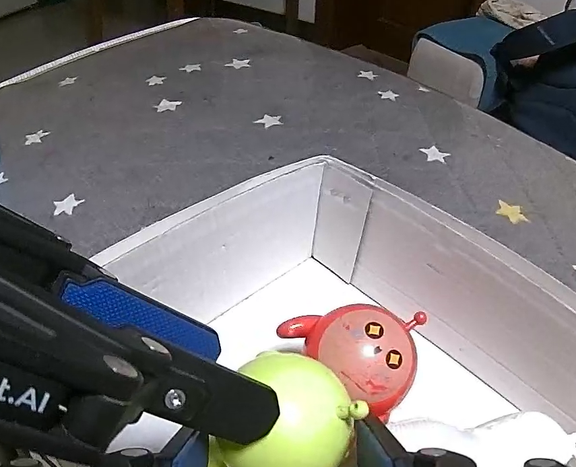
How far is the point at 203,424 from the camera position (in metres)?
0.12

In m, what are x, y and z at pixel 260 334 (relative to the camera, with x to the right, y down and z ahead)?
(-0.014, 0.051, 0.247)

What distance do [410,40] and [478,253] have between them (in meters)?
2.19

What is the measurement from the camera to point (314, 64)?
1.829 feet

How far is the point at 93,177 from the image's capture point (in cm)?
35.9

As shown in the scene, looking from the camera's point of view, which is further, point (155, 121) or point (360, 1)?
point (360, 1)

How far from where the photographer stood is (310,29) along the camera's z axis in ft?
7.52

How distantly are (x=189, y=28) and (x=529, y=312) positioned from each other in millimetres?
594

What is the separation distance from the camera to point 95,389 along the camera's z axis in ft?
0.26

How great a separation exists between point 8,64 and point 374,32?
6.697 ft

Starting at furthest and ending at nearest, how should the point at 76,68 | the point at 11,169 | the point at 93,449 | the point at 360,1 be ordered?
the point at 360,1 > the point at 76,68 > the point at 11,169 > the point at 93,449

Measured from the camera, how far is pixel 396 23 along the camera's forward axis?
214.9cm

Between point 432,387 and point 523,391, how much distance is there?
45 mm

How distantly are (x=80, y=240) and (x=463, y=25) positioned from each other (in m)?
1.16

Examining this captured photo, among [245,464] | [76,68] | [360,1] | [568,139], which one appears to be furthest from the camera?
[360,1]

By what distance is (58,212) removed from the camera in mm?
320

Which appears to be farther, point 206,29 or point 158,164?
point 206,29

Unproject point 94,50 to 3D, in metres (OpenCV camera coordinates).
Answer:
(-0.238, -0.238, 0.568)

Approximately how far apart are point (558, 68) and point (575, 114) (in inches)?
4.33

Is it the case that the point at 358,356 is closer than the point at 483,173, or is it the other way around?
the point at 358,356

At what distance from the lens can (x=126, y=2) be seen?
322.6 centimetres

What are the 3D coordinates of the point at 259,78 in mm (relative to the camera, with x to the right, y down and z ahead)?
(-30, -168, 520)

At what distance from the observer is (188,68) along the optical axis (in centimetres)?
53.0
